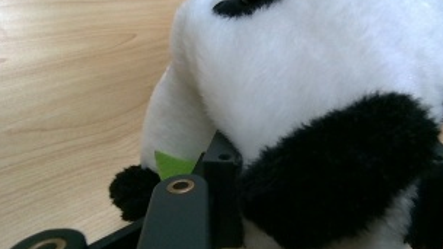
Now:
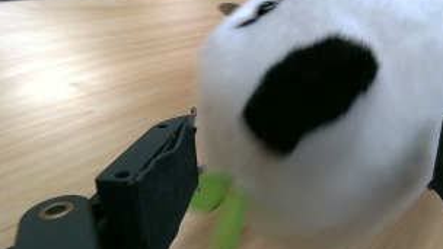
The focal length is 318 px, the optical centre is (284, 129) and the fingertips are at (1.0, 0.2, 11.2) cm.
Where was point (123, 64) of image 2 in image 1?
[48, 9]
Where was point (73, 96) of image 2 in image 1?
out of view
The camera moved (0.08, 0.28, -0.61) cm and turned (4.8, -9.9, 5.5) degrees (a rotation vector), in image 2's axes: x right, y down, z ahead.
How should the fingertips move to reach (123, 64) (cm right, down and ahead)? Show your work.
In image 1: (48, 9)
Lens distortion: small
Corrected for the turn = (48, 9) rotated by (-4.8, 9.9, -5.5) degrees = (121, 67)
Disparity in y = 67 − 64 = 3 px, too small to triangulate
Depth ≈ 29.6 cm
Right of the camera ≈ -15.2 cm
Down from the camera ≈ -6.1 cm
Offset = (right, down, depth) − fingertips = (-15.2, -6.1, 29.6) − (1.0, 0.2, 11.2) = (-16.2, -6.3, 18.4) cm
Is that point where the fingertips would close? no
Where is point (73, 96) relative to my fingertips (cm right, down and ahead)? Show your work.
In image 1: out of view, so can't triangulate
Depth ≈ 25.2 cm
Right of the camera ≈ -16.9 cm
Down from the camera ≈ -2.6 cm
Offset = (right, down, depth) − fingertips = (-16.9, -2.6, 25.2) − (1.0, 0.2, 11.2) = (-17.9, -2.8, 14.0) cm
Is that point where the fingertips would close? no
